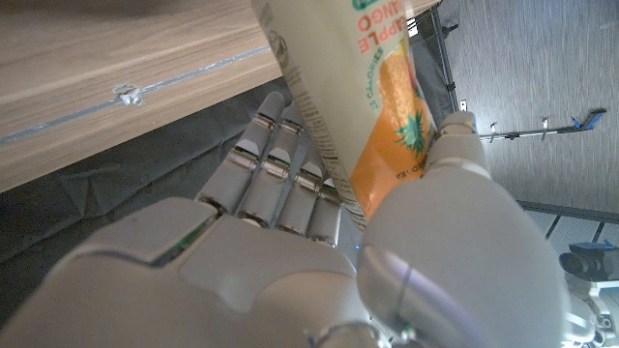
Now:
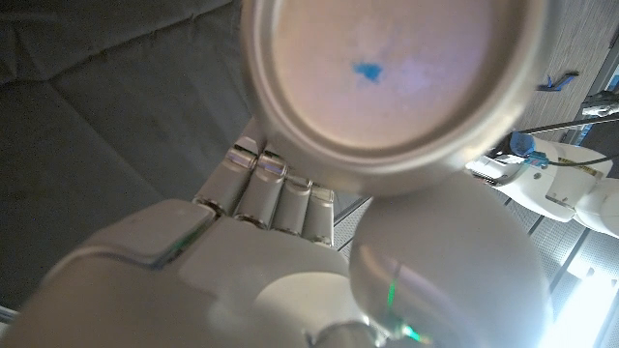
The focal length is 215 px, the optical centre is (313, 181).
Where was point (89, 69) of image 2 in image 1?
[137, 200]
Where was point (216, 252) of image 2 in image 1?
moved
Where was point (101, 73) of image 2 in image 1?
[146, 201]
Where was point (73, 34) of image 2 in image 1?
[129, 176]
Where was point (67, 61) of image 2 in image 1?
[121, 197]
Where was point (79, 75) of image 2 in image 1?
[129, 207]
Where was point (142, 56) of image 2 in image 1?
[180, 181]
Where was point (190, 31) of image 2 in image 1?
[218, 153]
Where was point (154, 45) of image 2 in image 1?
[190, 171]
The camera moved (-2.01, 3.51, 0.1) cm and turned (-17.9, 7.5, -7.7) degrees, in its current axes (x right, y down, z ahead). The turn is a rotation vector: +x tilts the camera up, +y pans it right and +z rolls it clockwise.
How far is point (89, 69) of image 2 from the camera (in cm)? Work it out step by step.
In image 1: (137, 200)
Lens distortion: small, but non-square pixels can throw off triangulation
Depth ≈ 38.0 cm
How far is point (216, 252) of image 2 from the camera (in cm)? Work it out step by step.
In image 1: it moved, so can't triangulate
Depth ≈ 6.3 cm
